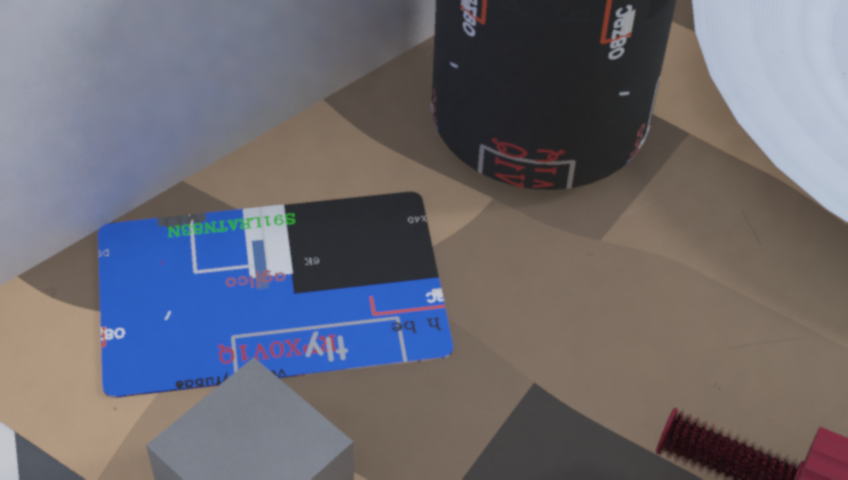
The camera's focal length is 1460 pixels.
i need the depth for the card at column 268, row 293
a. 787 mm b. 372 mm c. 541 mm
b
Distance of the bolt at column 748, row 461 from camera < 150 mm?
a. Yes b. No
b
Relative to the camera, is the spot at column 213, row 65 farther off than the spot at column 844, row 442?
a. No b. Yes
b
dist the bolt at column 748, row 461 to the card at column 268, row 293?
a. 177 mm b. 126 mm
b
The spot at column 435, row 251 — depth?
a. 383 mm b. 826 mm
a
